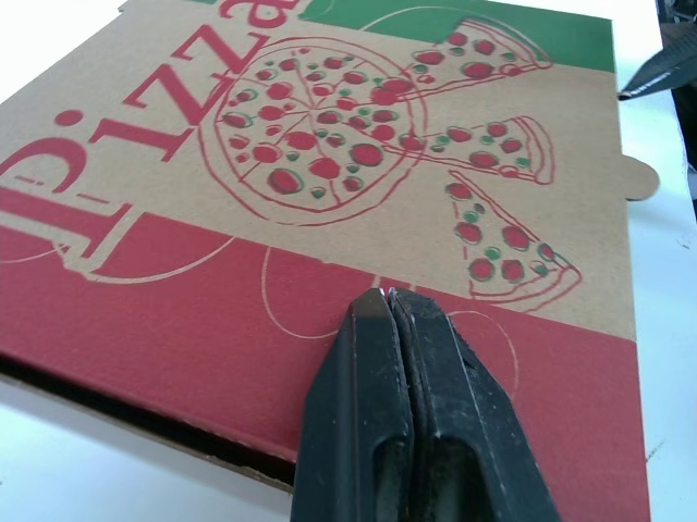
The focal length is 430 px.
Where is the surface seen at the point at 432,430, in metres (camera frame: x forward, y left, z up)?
(0.057, -0.011, -0.022)

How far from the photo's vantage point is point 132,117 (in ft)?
0.490

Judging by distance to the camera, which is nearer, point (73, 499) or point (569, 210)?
point (73, 499)

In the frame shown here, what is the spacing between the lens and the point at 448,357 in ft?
0.228

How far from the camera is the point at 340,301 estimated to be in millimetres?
105

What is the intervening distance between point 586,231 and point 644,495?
0.067 meters

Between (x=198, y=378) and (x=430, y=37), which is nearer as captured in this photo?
(x=198, y=378)

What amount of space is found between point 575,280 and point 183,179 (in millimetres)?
115

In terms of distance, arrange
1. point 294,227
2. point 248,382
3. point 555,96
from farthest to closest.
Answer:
point 555,96
point 294,227
point 248,382

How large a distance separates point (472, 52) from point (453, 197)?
8.7 centimetres

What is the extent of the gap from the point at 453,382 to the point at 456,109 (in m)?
0.119

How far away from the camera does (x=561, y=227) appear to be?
0.121 m

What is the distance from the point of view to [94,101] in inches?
6.06

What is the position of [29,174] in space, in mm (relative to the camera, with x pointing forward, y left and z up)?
(129, 98, 27)

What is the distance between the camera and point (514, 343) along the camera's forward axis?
100mm

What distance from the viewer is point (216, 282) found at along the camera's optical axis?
0.351ft

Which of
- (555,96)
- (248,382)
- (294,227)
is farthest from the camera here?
(555,96)

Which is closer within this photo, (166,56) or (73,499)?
(73,499)

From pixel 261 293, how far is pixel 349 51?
0.122m

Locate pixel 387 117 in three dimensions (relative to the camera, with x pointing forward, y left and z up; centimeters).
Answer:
(15.2, -1.3, 5.2)

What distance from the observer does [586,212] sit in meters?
0.124

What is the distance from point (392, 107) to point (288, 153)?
4.5 cm

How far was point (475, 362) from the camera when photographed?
2.80 inches
